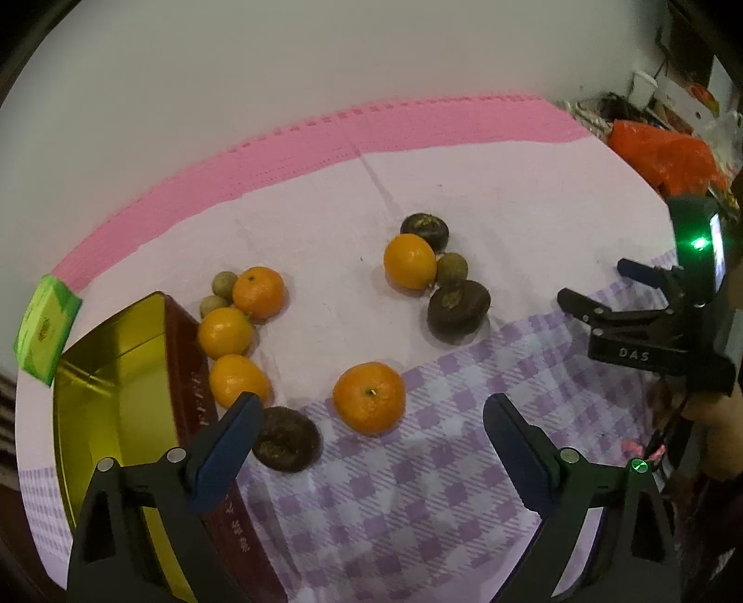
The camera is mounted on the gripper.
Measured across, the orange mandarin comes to 45 millimetres.
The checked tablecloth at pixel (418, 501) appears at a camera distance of 151 millimetres.
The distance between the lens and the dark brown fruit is 154 millimetres.
